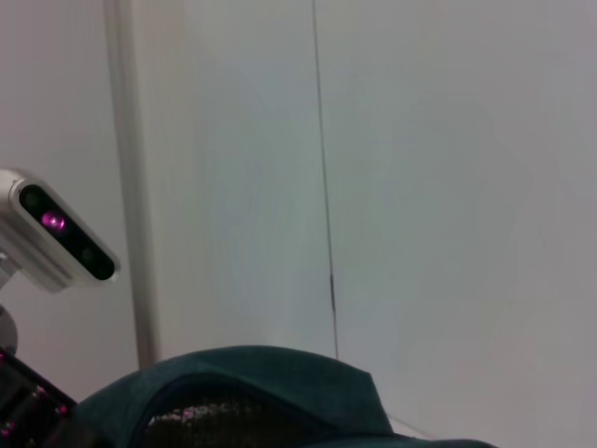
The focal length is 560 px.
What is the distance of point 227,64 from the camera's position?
2.638ft

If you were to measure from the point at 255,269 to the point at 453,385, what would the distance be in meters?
0.374

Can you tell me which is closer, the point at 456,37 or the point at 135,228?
the point at 456,37

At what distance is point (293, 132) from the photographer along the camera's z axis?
672 mm

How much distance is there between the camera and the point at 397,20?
501 mm

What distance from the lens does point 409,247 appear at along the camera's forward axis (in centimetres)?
53.4

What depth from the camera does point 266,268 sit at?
784 mm

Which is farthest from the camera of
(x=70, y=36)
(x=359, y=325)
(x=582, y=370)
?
(x=70, y=36)

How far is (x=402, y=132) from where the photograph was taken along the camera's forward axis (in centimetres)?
51.6

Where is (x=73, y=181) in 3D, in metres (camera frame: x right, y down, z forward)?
(-0.564, -0.107, 1.386)

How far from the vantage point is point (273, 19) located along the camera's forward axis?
67.4 cm

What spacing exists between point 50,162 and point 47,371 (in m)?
0.519

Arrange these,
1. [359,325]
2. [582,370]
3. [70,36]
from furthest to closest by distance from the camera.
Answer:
[70,36]
[359,325]
[582,370]

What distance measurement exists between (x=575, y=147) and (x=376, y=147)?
7.67 inches

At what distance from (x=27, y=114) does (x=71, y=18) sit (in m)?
0.248

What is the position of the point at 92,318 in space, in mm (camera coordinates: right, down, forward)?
(-536, 236, 1440)

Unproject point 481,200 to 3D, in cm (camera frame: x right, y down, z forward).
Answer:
(14.3, -2.1, 45.9)

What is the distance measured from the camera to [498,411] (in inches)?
19.09

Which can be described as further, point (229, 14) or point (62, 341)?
point (62, 341)

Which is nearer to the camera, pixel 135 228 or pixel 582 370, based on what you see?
pixel 582 370

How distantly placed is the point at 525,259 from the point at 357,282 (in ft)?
0.676

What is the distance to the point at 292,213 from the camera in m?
0.705

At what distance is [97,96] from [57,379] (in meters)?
0.712
